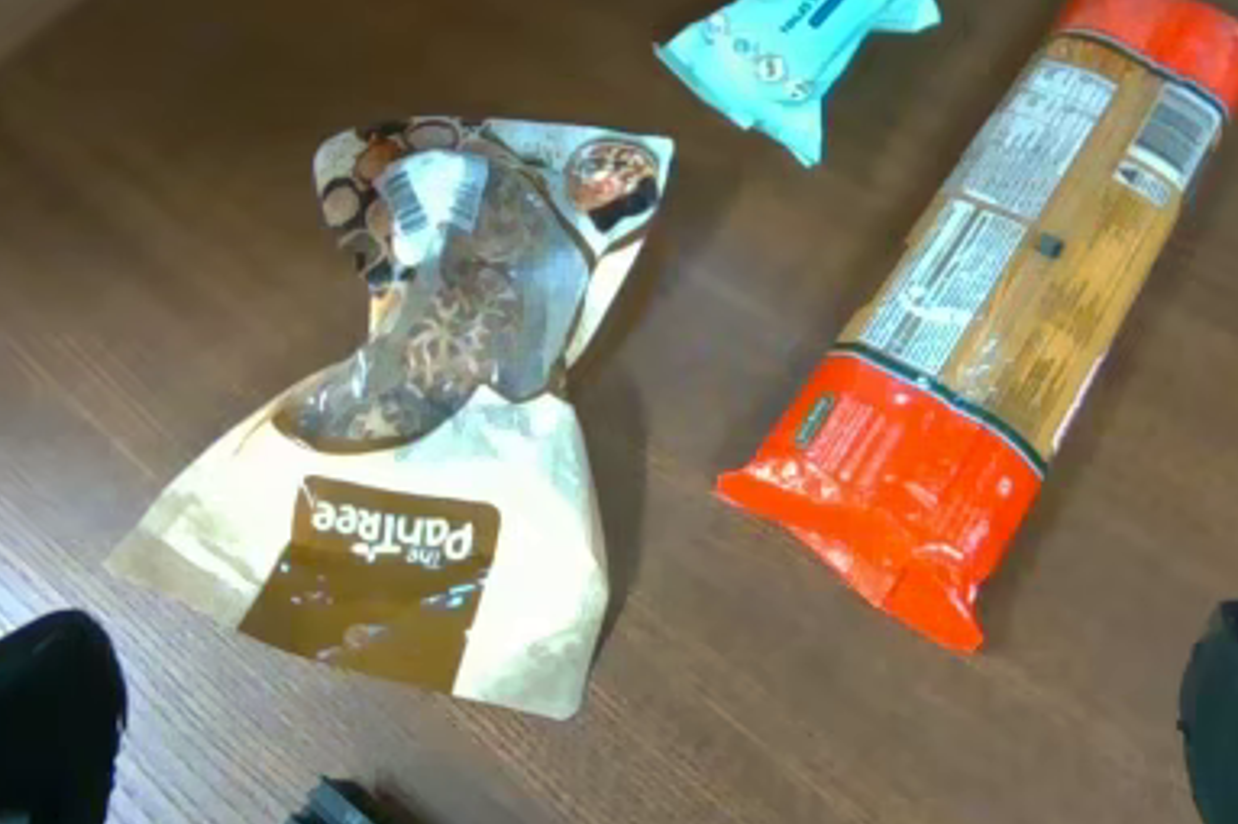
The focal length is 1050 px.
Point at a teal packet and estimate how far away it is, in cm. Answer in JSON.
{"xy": [800, 30], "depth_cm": 43.0}
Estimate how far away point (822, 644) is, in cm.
35.3
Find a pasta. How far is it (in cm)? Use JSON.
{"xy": [1019, 295], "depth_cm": 38.0}
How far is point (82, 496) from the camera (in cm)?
38.6
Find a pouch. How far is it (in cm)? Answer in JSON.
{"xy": [437, 441], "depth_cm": 35.8}
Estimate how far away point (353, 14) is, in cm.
50.1
